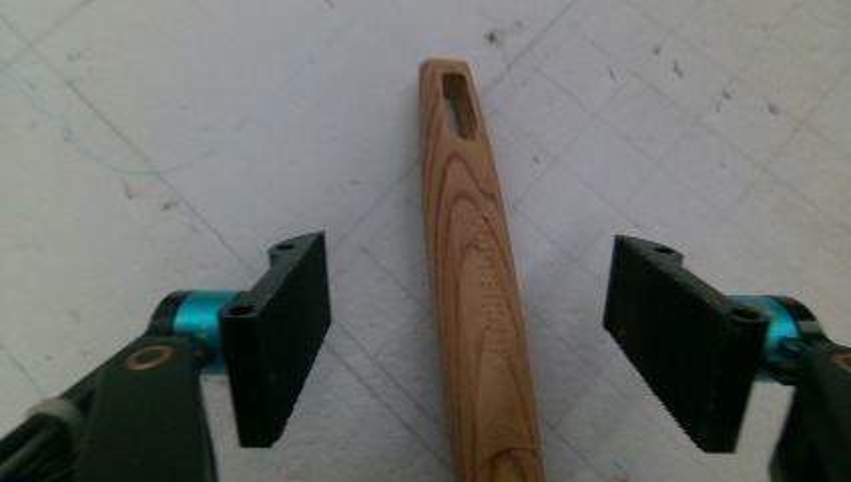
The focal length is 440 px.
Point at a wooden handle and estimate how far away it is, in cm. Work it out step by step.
Pixel: (480, 292)
Edge pixels: (431, 277), (512, 266)
Size in pixels = sqrt((512 - 431)^2 + (277 - 266)^2) = 82 px
Actual size ≈ 2.0 cm
Distance = focal length * actual size / size in pixels = 440 * 2.0 / 82 = 10.7 cm
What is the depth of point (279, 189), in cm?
13.0
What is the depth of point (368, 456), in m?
0.112
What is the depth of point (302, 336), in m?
0.082
